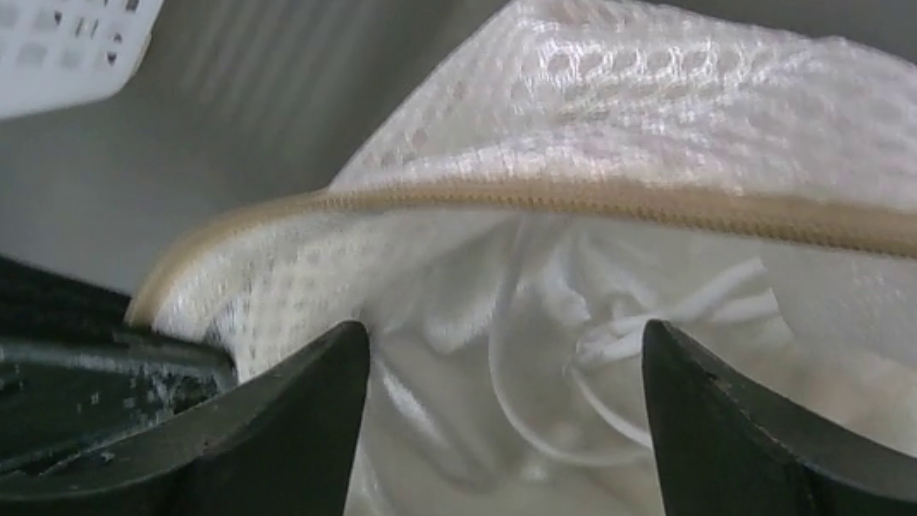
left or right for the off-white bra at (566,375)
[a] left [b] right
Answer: b
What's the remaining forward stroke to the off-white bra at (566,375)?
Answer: 6 mm
